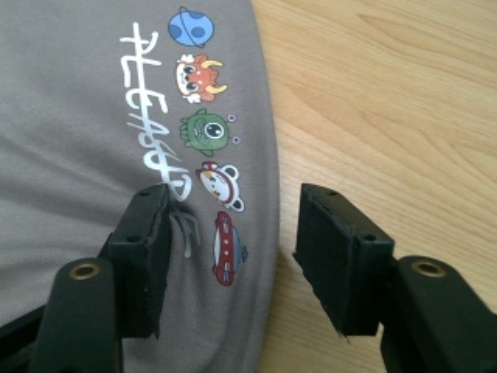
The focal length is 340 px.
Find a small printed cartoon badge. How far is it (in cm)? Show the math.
Location: (219, 177)
Edges: (204, 162), (241, 199)
Span in the image = sqrt((241 - 204)^2 + (199 - 162)^2) = 52 px
True span: about 1.6 cm
Distance = focal length * true span / span in the image = 340 * 1.6 / 52 = 10.5 cm
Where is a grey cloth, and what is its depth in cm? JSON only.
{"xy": [42, 112], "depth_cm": 10.4}
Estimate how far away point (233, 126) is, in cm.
11.4
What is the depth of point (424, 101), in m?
0.151
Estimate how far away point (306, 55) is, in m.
0.151
